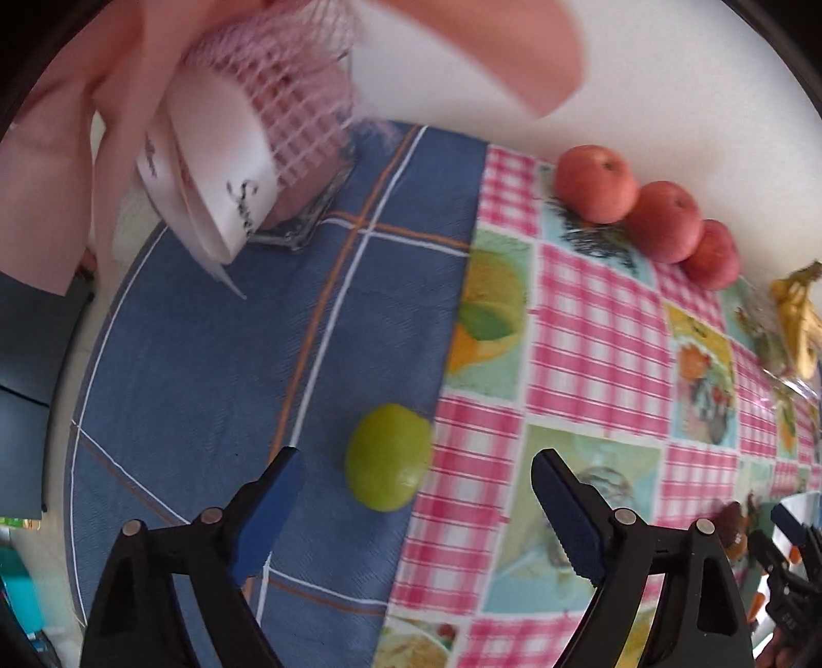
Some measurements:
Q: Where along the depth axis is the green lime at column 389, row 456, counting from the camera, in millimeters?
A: 128 millimeters.
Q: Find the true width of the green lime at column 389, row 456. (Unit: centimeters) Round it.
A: 4 centimeters.
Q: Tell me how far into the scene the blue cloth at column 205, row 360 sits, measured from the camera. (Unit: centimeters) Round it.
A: 17 centimeters.
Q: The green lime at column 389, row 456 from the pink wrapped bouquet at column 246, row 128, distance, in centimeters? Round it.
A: 13 centimeters.
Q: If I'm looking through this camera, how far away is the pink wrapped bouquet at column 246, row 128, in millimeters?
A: 68 millimeters.
